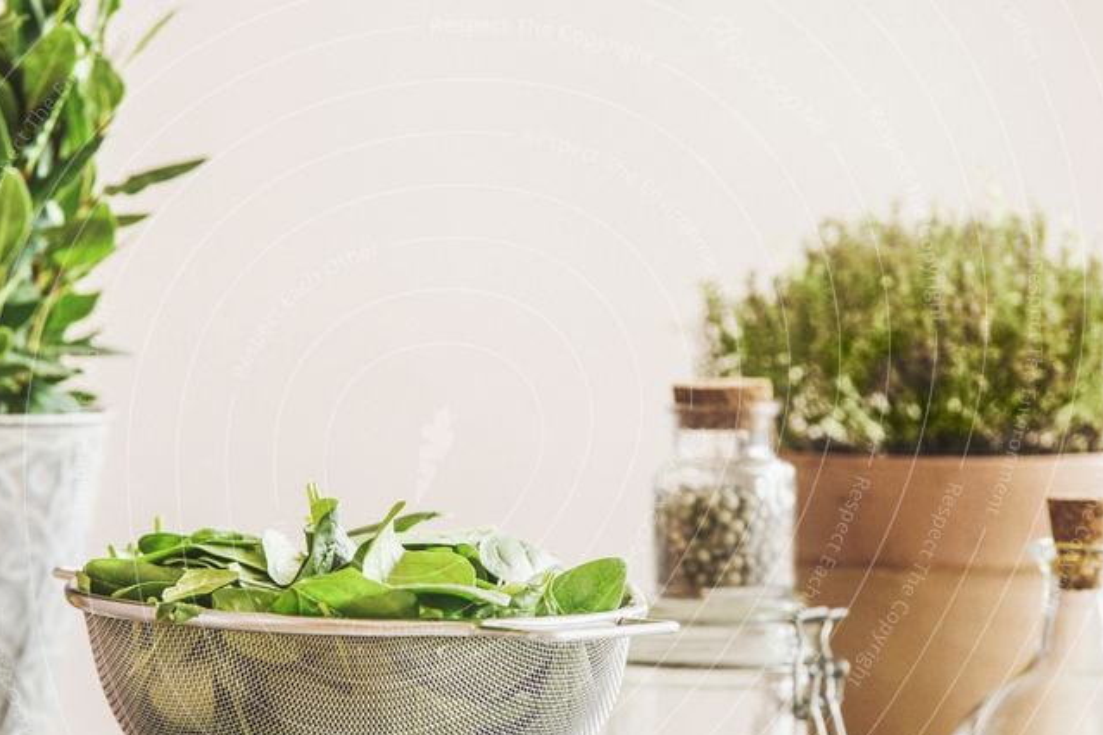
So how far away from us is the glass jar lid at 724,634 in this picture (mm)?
about 1208 millimeters
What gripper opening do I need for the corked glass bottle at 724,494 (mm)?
about 58 millimeters
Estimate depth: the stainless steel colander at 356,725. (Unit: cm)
about 106.6 centimeters
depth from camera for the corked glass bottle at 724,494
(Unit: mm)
about 1217 millimeters
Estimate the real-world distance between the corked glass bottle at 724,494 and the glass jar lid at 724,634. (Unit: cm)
about 6.0 centimeters
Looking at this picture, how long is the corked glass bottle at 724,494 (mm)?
about 89 millimeters
